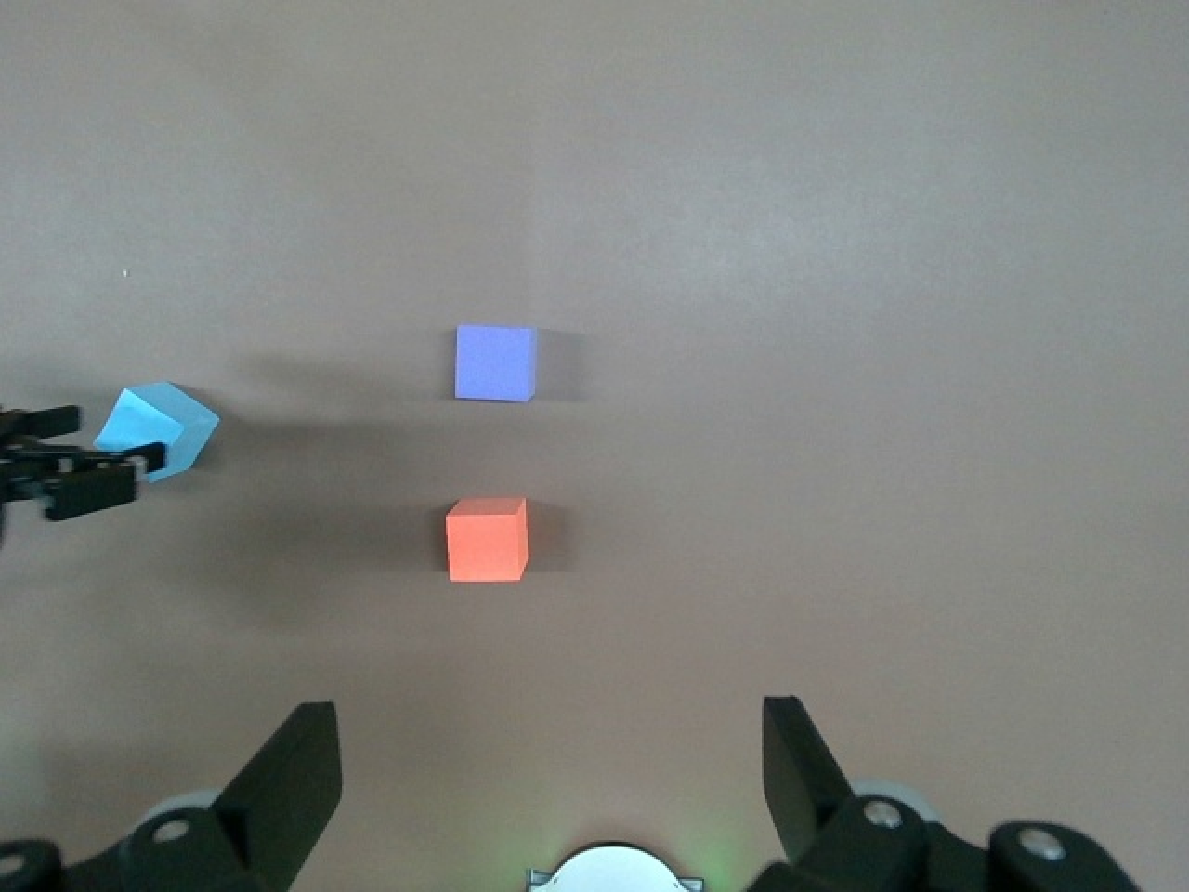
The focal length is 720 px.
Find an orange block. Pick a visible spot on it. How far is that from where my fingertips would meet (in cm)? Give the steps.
Where the fingertips would meet: at (551, 710), depth ≈ 16.4 cm
Orange block: at (485, 528), depth ≈ 62.2 cm
Ahead = object depth − fingertip depth = 62.2 − 16.4 = 45.8 cm
Right of the fingertips ≈ -8.7 cm
Down from the fingertips ≈ 0.9 cm
Straight-line distance = √(ahead² + right² + down²) = √(45.8² + (-8.7)² + 0.9²) = 46.6 cm
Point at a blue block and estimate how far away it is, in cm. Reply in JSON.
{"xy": [155, 413], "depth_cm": 60.6}
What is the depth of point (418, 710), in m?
0.725
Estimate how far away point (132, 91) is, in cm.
61.7
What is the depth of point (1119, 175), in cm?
60.0
